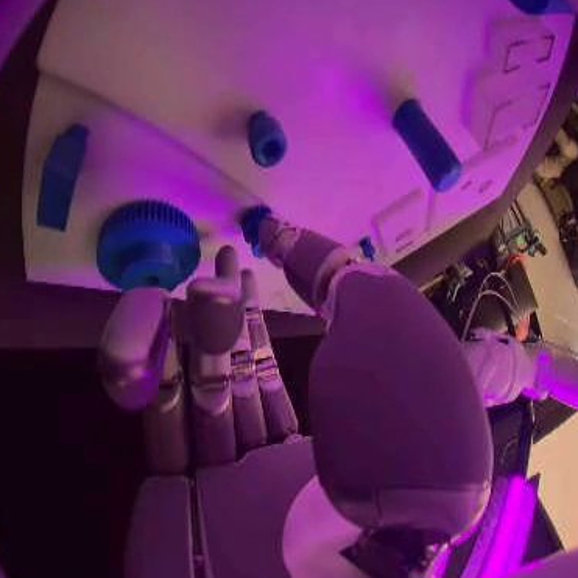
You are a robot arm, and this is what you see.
(1) What distance is the blue toothed wheel at 147,243 from the camera at? No need to be exact. If something is missing from the image, reply "can't see it".
Solution: 0.10 metres
(2) What distance separates the point at 458,189 from the camera? No need to be exact.
Solution: 0.17 metres
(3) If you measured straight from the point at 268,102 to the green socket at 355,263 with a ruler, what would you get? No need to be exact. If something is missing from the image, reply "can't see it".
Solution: can't see it
(4) Give me the range from the camera to the point at 418,207. No need to be exact.
Solution: 0.18 metres
